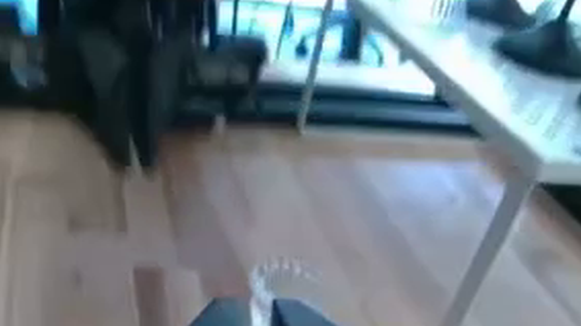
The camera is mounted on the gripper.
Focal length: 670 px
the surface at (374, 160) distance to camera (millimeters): 645
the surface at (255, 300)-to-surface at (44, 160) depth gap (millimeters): 85
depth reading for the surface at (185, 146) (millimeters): 589
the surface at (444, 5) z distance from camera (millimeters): 550
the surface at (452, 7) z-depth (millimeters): 548
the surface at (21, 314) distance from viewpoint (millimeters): 370
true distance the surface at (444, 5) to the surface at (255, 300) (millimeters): 281
